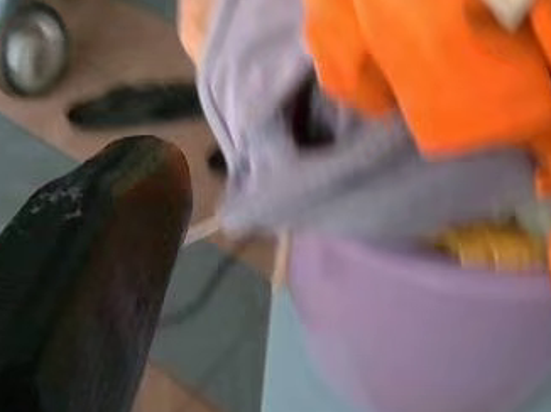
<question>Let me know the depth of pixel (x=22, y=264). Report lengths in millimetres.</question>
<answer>69 millimetres</answer>
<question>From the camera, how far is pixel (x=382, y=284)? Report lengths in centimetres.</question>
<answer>39.9 centimetres</answer>
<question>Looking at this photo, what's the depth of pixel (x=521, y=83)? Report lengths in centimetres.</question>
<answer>25.6 centimetres</answer>
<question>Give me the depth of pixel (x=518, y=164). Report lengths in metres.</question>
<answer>0.297 metres</answer>
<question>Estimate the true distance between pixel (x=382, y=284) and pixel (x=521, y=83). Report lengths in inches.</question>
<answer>6.8 inches</answer>
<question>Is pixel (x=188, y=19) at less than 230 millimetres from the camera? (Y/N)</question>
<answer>N</answer>
